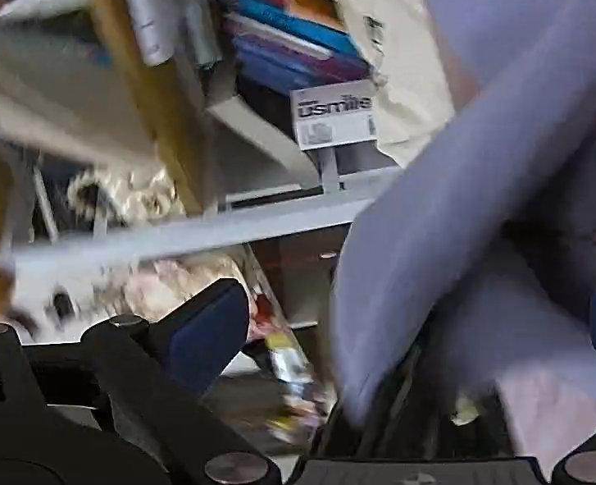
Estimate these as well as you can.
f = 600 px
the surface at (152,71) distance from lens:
56.3 centimeters
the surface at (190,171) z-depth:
67.8 centimeters
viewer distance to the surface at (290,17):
56.7 centimeters
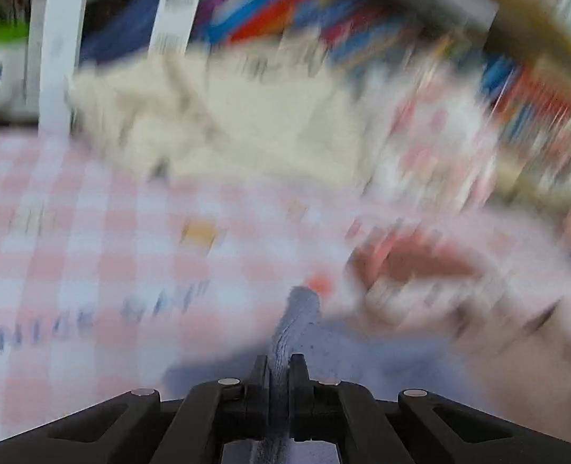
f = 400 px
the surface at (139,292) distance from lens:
24.4 centimeters
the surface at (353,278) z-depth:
32.5 centimeters
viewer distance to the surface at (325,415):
9.3 centimeters
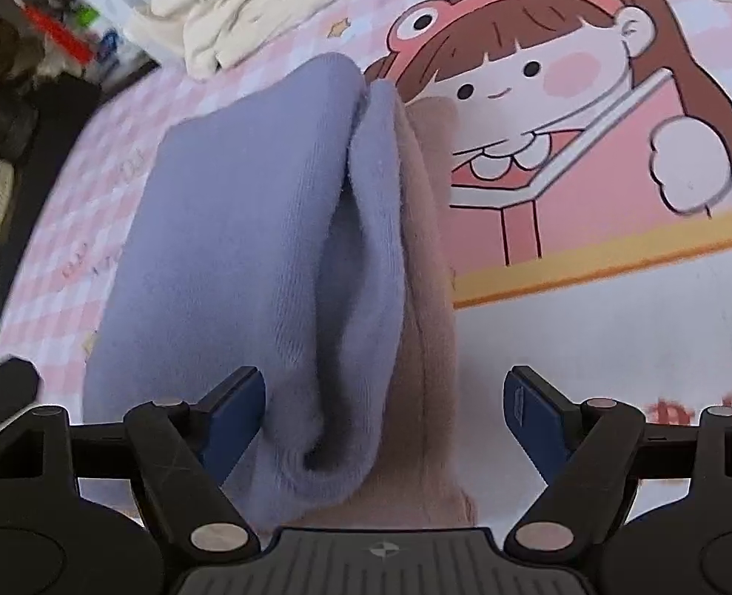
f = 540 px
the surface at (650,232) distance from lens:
18.2 centimeters
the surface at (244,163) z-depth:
24.6 centimeters
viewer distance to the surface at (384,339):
16.8 centimeters
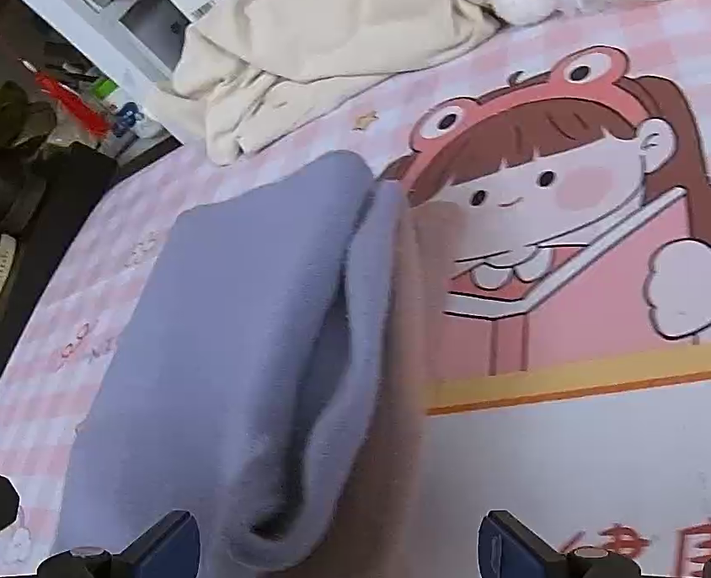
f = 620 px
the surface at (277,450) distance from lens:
19.7 centimeters
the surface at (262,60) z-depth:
49.8 centimeters
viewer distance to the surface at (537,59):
36.0 centimeters
